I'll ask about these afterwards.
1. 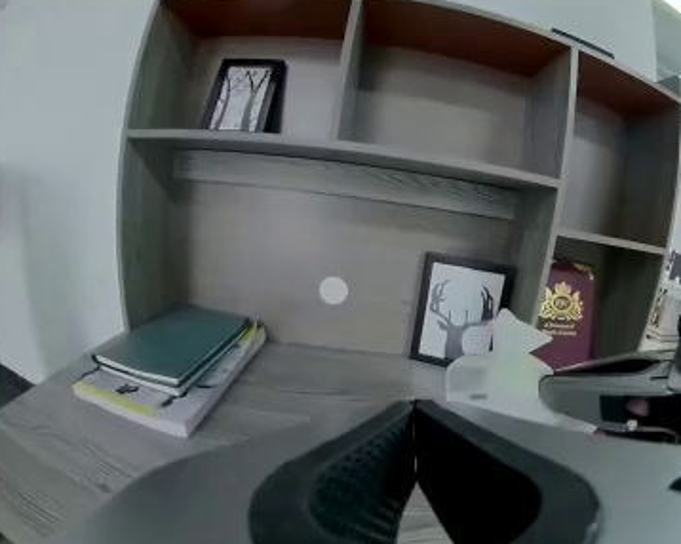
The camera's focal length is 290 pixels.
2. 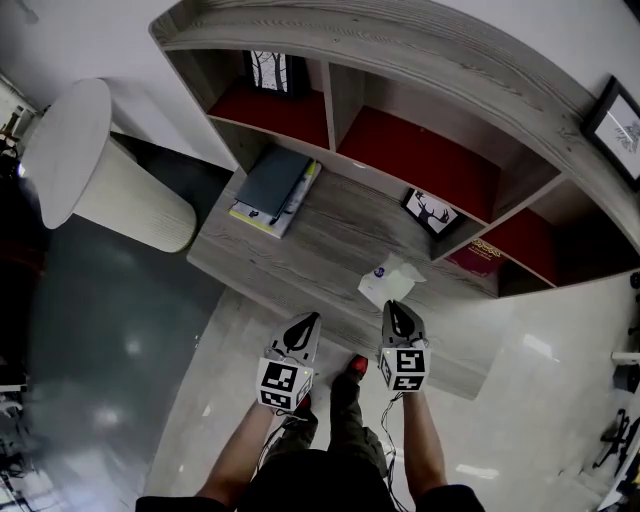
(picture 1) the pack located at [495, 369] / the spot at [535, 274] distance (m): 0.217
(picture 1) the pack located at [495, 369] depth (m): 0.206
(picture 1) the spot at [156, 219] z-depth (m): 0.456
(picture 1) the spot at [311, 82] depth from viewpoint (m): 0.425
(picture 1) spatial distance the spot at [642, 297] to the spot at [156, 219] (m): 0.847
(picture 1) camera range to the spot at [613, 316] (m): 0.400
